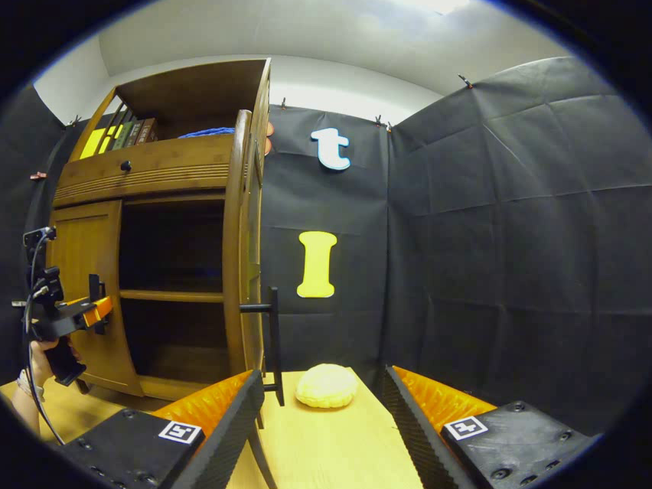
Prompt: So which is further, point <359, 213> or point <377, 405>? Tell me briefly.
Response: Depth comparison of point <359, 213> and point <377, 405>: the farther is point <359, 213>.

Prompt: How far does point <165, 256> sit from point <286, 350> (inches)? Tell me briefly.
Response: The straight-line distance between point <286, 350> and point <165, 256> is 26.8 inches.

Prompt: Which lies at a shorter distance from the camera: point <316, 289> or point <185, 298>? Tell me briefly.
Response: Measured from the camera, the closer of point <316, 289> and point <185, 298> is point <185, 298>.

